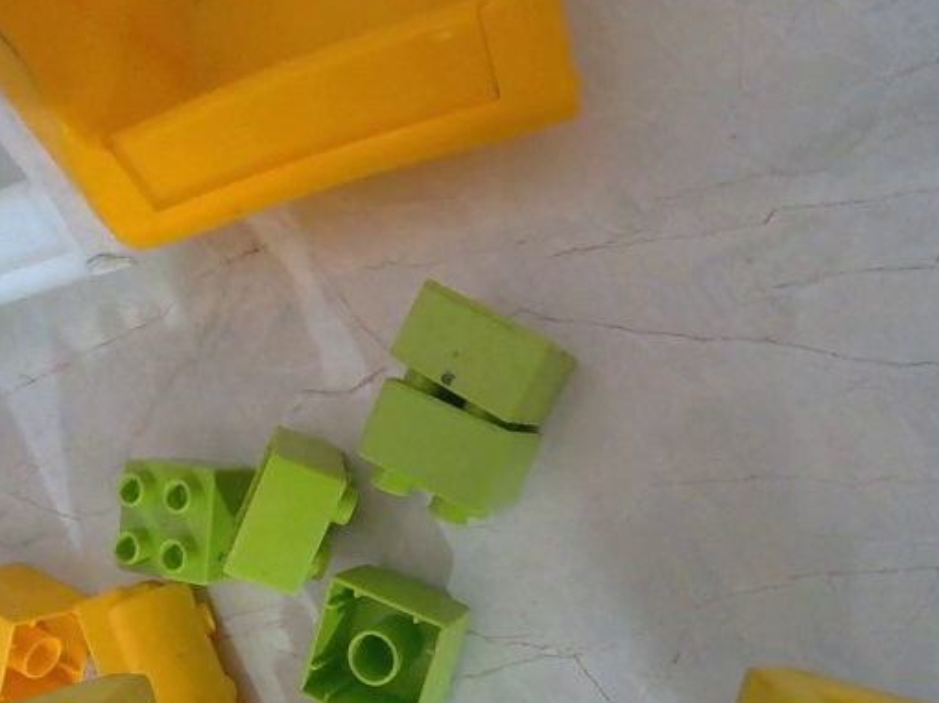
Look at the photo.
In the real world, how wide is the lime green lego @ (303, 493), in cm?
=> 2.1 cm
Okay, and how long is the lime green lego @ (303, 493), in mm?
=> 40 mm
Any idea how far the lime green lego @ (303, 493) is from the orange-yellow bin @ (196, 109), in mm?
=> 90 mm
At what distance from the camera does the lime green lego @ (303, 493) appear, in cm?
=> 16.9 cm
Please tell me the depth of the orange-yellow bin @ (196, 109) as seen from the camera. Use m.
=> 0.162 m
